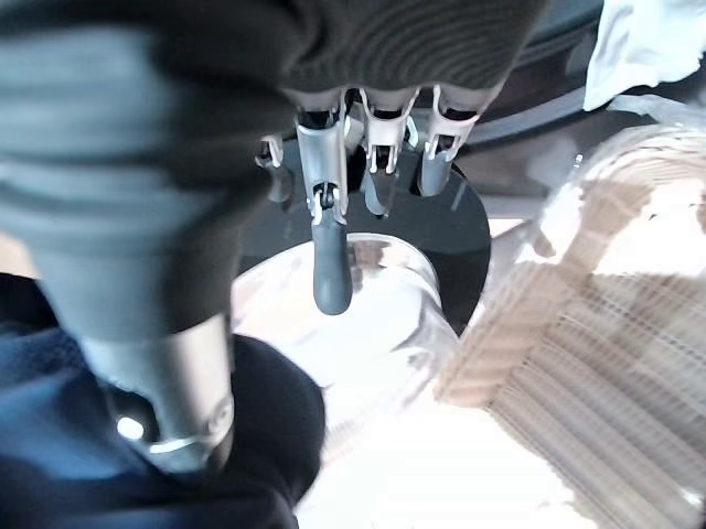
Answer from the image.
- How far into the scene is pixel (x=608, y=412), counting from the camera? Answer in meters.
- 0.305 m
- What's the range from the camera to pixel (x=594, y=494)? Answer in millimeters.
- 303 mm
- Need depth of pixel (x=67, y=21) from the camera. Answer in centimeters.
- 3.7 cm
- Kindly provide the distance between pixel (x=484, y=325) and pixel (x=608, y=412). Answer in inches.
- 5.2 in
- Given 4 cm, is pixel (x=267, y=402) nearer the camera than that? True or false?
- False
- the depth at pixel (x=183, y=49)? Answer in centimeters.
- 4.2 cm
